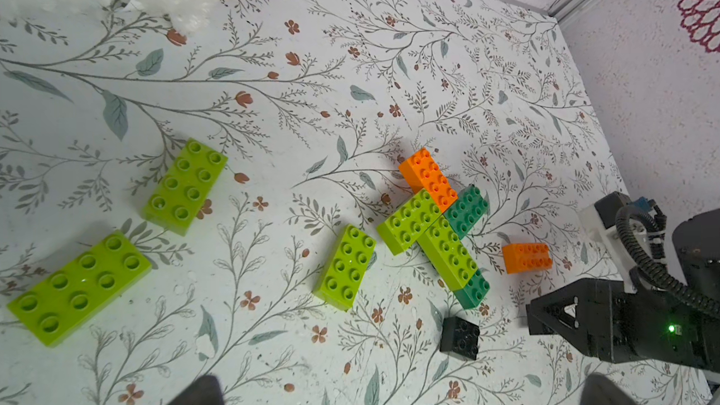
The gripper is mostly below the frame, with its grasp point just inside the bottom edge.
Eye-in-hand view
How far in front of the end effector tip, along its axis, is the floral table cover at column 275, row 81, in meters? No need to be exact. 0.32 m
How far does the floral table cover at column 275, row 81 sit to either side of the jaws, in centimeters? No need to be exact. 13 cm to the left
